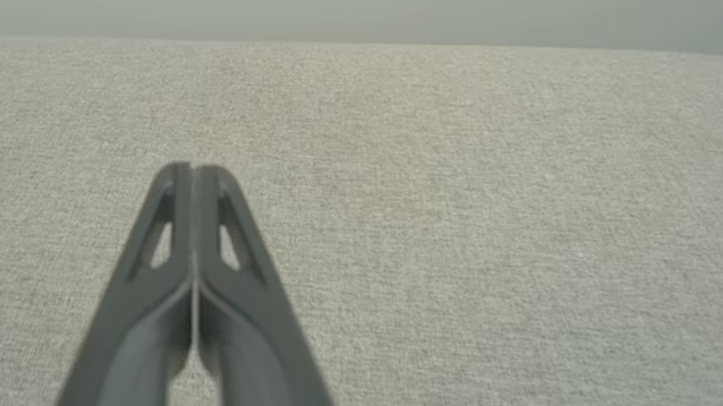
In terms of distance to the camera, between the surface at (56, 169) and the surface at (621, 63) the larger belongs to the surface at (621, 63).
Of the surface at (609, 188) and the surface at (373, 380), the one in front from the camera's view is the surface at (373, 380).
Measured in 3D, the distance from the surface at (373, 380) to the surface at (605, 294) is 0.105 metres.
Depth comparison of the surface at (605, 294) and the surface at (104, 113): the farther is the surface at (104, 113).
